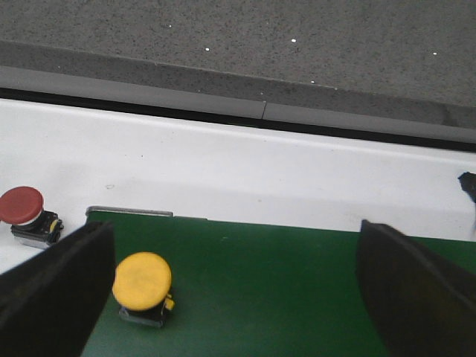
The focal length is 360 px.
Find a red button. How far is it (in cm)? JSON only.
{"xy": [22, 202], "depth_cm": 32.4}
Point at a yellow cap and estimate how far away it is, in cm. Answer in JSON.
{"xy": [143, 282], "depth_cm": 25.5}
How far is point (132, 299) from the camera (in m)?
0.248
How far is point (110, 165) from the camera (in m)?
0.441
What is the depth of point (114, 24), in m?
0.442
